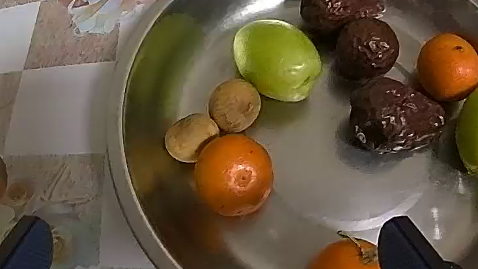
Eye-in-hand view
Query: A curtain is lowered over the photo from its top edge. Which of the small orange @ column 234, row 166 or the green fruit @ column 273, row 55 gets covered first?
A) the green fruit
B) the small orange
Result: A) the green fruit
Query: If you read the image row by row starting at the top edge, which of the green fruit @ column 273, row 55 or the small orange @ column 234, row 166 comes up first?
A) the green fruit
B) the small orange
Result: A) the green fruit
